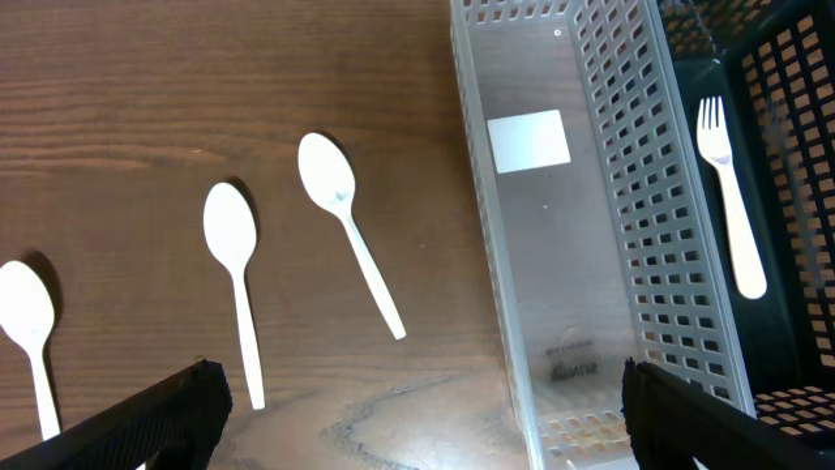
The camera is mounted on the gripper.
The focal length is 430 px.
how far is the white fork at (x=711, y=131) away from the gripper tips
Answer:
~356 mm
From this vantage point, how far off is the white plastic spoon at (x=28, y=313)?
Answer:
~308 mm
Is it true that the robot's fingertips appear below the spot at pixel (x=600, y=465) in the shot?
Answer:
no
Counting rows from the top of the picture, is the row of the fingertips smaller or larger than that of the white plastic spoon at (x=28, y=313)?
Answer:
larger
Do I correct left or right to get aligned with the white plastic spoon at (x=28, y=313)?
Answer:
left
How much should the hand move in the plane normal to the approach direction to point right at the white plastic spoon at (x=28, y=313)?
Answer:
left 288 mm, down 115 mm
